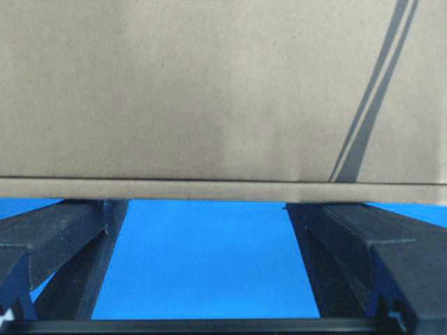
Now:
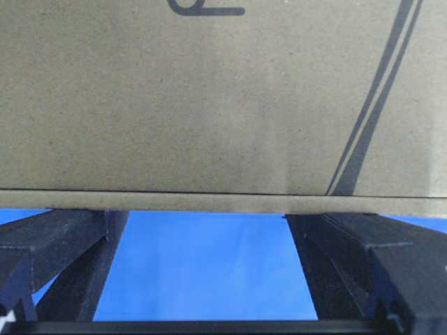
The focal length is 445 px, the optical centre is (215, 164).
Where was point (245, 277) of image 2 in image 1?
out of view
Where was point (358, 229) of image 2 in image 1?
on the gripper
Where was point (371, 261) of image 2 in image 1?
on the gripper
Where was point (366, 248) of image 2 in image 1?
on the gripper
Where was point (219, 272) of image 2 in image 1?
out of view
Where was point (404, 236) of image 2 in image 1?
on the gripper
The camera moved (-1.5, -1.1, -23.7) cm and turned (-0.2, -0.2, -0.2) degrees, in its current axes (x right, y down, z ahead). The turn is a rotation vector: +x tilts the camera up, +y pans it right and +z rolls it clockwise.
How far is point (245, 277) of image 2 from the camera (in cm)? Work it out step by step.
In image 1: out of view, so can't triangulate
Estimated depth ≈ 36.0 cm
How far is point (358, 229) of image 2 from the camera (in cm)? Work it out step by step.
In image 1: it moves with the camera, so can't triangulate
Estimated depth ≈ 9.6 cm
